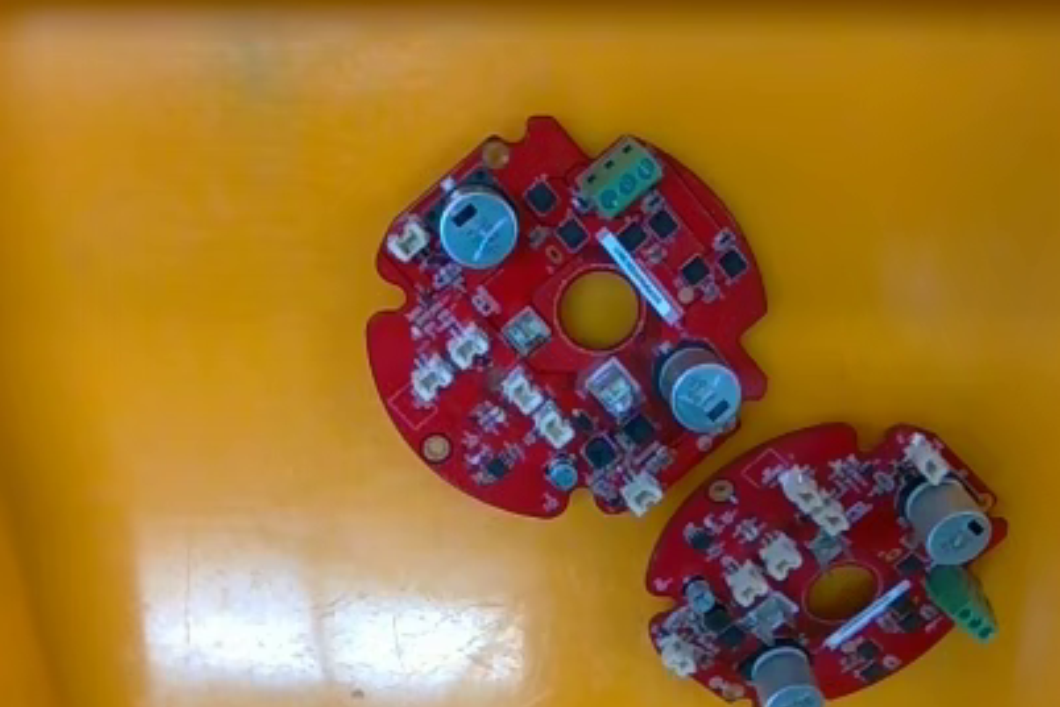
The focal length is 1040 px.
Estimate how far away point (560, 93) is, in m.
0.229
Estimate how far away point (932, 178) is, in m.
0.238
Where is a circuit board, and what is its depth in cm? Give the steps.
Pixel: (478, 365)
Edges: (423, 456), (707, 189)
Apparent size = sqrt((707 - 423)**2 + (456 - 189)**2) = 390 px
Actual size ~ 9.1 cm
Distance = focal length * actual size / apparent size = 1040 * 9.1 / 390 = 24.3 cm
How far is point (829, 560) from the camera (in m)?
0.261
